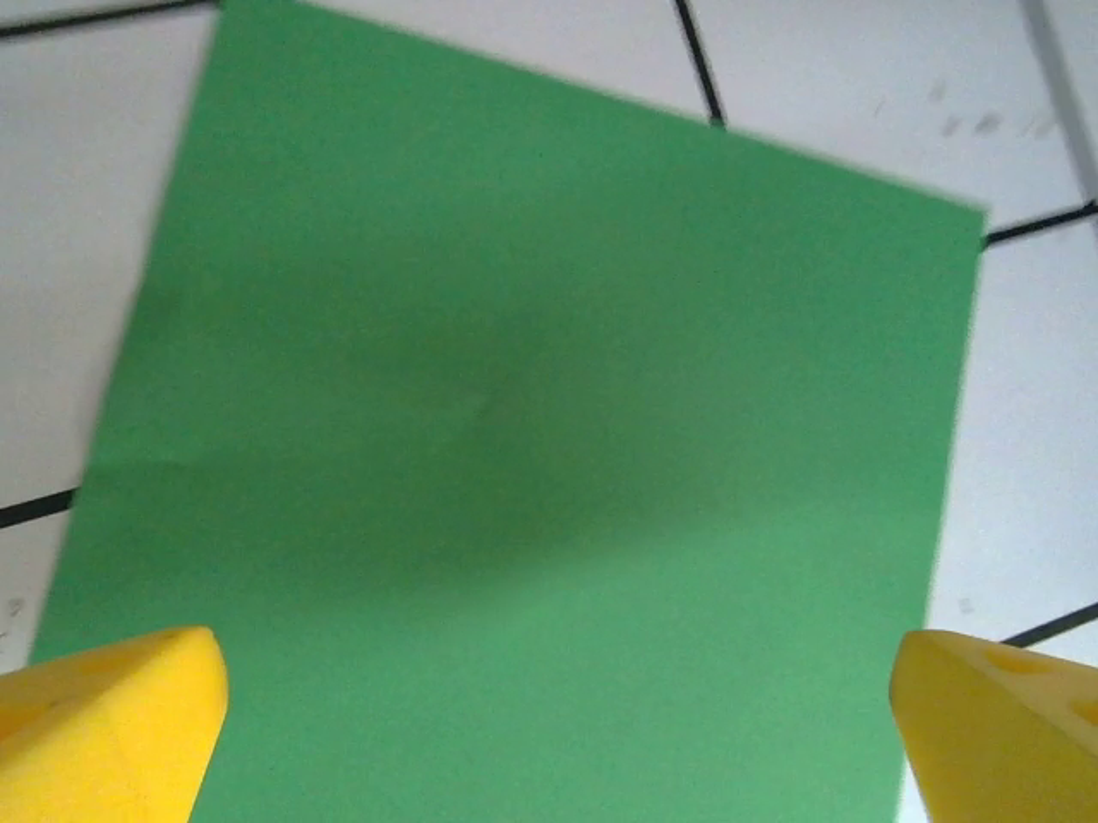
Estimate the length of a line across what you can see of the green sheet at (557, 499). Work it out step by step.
Real size ≈ 19.4 cm
Edges: (116, 375), (921, 603)
Apparent size = sqrt((921 - 116)^2 + (603 - 375)^2) = 837 px
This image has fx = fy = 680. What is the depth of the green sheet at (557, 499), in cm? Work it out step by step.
Depth = focal length * real size / apparent size = 680 * 19.4 / 837 = 15.8 cm
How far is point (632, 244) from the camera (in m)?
0.162
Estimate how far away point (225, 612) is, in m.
0.143
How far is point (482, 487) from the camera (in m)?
0.153
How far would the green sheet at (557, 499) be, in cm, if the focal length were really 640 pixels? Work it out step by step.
Depth = focal length * real size / apparent size = 640 * 19.4 / 837 = 14.8 cm
